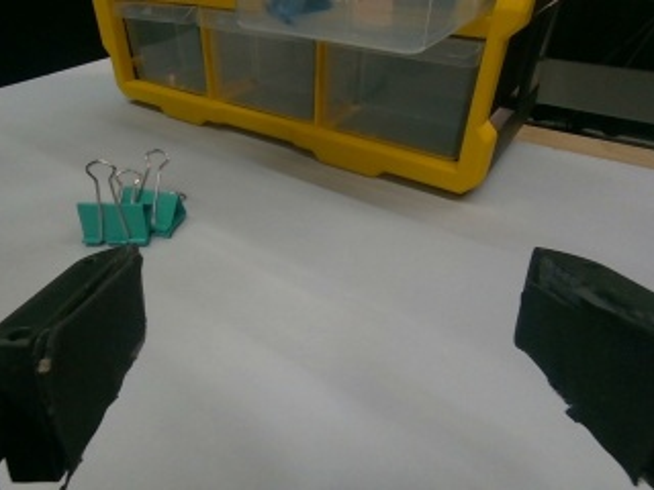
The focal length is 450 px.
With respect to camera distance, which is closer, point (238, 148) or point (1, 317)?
point (1, 317)

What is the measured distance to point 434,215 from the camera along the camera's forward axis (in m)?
0.310

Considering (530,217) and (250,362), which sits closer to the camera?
(250,362)

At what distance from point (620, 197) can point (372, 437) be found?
10.56 inches

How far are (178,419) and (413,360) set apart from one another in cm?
10.9

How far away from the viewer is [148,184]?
0.338m

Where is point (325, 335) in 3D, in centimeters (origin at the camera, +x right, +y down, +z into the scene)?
(-0.1, 4.5, 22.3)

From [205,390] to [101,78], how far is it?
505mm

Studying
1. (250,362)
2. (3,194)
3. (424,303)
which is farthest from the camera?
(3,194)

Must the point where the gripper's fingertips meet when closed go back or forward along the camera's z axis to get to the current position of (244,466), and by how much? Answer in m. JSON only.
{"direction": "forward", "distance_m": 0.056}

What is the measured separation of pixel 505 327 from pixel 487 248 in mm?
66

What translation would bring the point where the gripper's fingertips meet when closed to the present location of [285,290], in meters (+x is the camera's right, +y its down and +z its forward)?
(-0.022, 0.019, 0.135)

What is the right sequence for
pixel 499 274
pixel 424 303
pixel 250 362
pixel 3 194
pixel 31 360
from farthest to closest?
pixel 3 194, pixel 499 274, pixel 424 303, pixel 250 362, pixel 31 360

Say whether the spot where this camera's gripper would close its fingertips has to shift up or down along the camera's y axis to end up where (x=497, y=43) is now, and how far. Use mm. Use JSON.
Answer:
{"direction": "up", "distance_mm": 127}

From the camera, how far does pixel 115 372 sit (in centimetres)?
7.9

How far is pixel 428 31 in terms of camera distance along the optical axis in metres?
0.208

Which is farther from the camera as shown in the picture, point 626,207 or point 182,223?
point 626,207

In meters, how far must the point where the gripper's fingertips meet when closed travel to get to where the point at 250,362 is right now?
0.113

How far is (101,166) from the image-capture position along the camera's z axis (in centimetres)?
36.1

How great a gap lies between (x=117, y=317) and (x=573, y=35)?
61.85 inches

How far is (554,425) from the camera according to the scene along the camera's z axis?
0.620 feet

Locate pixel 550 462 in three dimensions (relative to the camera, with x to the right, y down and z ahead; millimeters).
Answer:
(84, 83, 177)

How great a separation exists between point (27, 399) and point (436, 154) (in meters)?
0.305

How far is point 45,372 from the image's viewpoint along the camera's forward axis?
0.058m

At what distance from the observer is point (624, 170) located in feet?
1.209

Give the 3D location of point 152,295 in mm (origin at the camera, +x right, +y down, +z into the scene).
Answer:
(-98, 28, 241)

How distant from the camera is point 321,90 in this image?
1.146 ft
